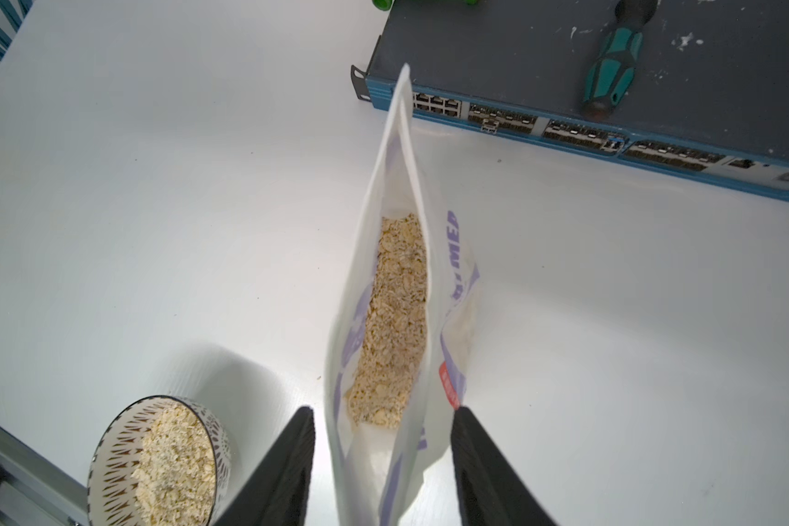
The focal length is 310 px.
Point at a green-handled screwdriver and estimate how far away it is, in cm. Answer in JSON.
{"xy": [611, 74], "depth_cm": 22.2}
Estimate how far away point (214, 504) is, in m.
0.226
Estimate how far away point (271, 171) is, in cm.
34.0
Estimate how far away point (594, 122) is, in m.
0.242
